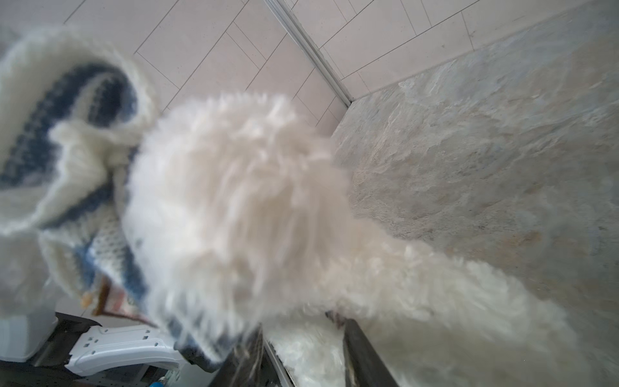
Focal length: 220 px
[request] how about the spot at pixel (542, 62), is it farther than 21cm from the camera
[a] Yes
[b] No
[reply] a
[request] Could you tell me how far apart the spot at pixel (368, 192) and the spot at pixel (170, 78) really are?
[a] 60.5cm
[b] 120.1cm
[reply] a
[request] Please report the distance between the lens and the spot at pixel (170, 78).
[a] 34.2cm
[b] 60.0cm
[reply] b
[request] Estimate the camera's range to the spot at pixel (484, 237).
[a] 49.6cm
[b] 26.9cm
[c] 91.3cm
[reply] b
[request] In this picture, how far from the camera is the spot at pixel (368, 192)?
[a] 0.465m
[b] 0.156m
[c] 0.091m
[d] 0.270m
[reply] a
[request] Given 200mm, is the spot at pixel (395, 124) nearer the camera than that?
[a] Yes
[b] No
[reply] b
